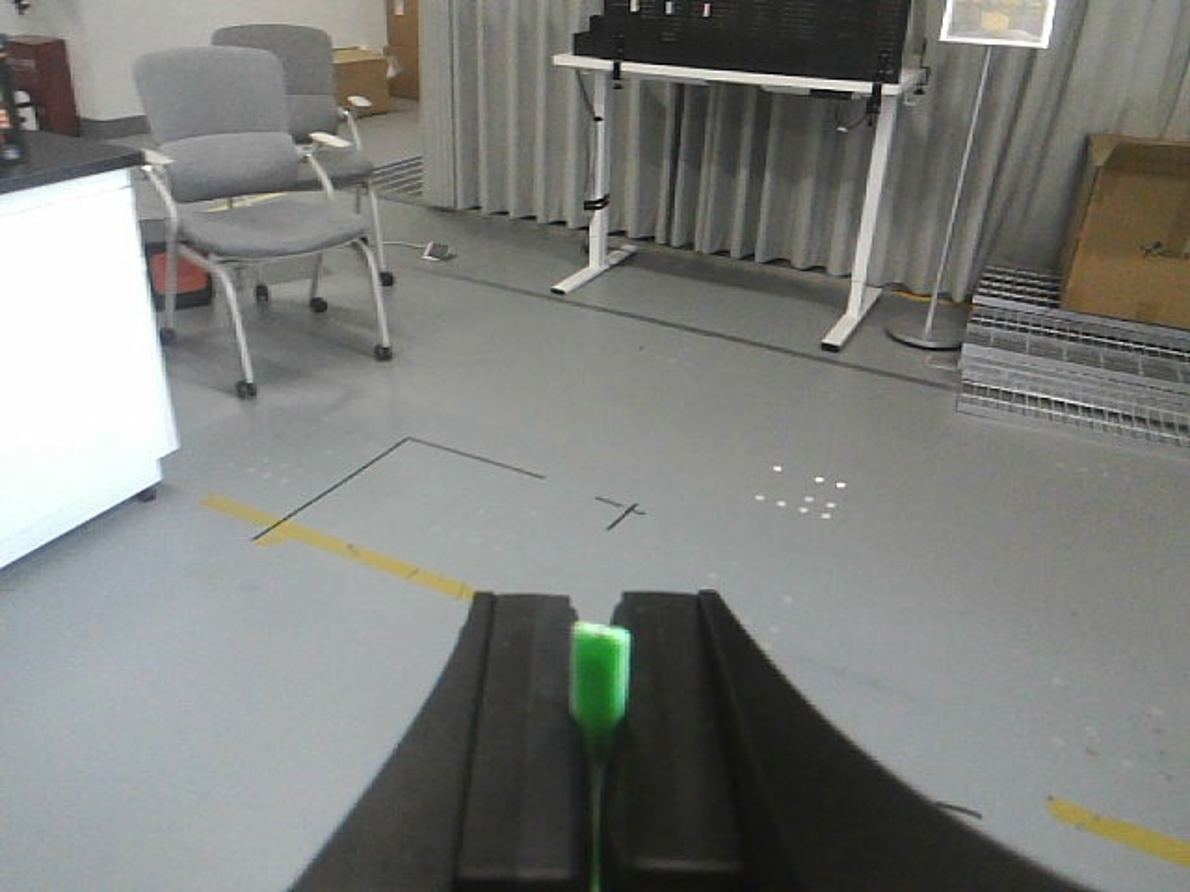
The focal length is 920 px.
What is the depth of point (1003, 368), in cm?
272.4
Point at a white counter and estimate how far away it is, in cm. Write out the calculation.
Location: (77, 354)
Endpoints: (90, 140), (90, 519)
Span in the image = 519 - 140 = 379 px
True span: about 77.3 cm
Distance = focal length * true span / span in the image = 920 * 77.3 / 379 = 187.6 cm
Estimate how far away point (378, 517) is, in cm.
204.5
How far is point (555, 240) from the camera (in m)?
3.982
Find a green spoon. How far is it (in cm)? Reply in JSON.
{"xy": [601, 671], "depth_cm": 9.9}
